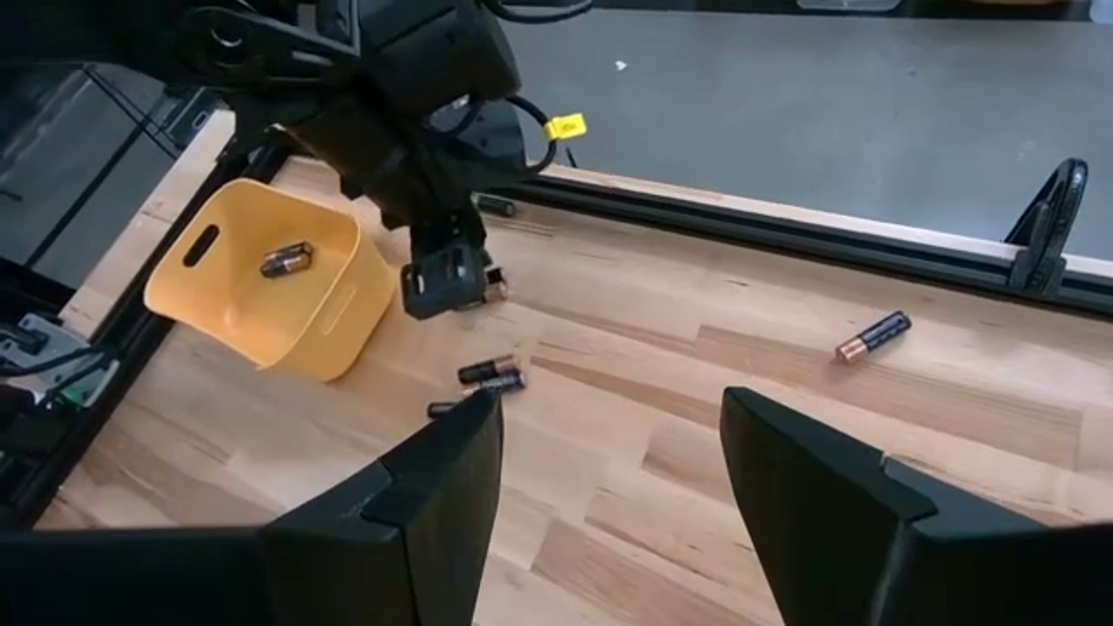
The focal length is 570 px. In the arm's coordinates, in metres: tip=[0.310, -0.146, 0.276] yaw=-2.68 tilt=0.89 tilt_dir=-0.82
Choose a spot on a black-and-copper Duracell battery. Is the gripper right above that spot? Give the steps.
Black-and-copper Duracell battery: pixel (894, 324)
Spot straight below the gripper: (735, 549)
Offset right in the image ~ 0.118 m
Offset up in the image ~ 0.132 m
Image right, in the arm's axes = (cos(yaw), sin(yaw)) = (cos(-2.68), sin(-2.68)) = (-0.895, -0.445)
Image up, in the arm's axes = (-sin(yaw), cos(yaw)) = (0.445, -0.895)
Move = offset right * image right + offset up * image up = 0.118 * (-0.895, -0.445) + 0.132 * (0.445, -0.895) = (-0.047, -0.171) m
Goal = tip + move = (0.310, -0.146) + (-0.047, -0.171) = (0.263, -0.317) m
Distance to move = sqrt((-0.047)**2 + (-0.171)**2) = 0.177 m
Lined up (within 0.02 m)? 0.177 >= 0.02, so no
